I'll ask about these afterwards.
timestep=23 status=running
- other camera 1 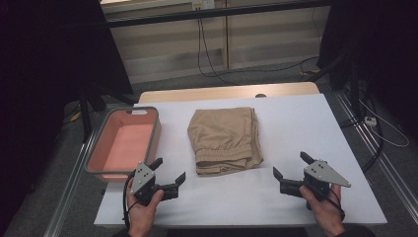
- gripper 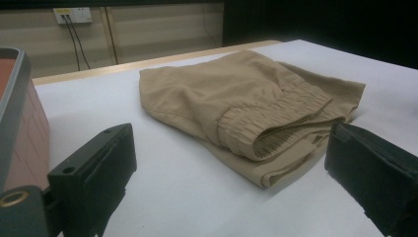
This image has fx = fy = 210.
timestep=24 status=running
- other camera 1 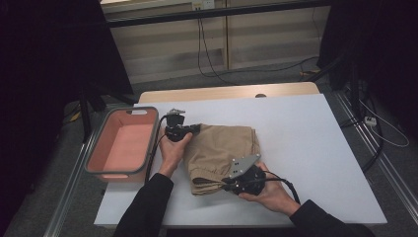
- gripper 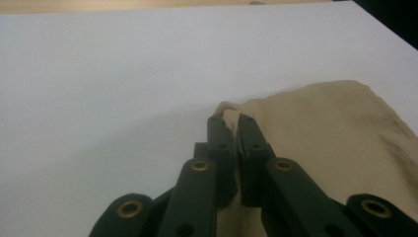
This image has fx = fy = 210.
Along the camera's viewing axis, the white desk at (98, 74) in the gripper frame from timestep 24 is 6.5 inches out.
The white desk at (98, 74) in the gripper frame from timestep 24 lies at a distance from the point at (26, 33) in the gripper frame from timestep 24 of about 2.6 inches.
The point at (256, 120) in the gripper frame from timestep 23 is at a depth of 7.8 inches.
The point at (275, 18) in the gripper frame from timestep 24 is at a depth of 12.1 inches.
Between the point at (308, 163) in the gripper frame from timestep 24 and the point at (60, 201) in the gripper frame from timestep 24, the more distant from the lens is the point at (308, 163) in the gripper frame from timestep 24.
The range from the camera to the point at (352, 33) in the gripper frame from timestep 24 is 14.1 inches.
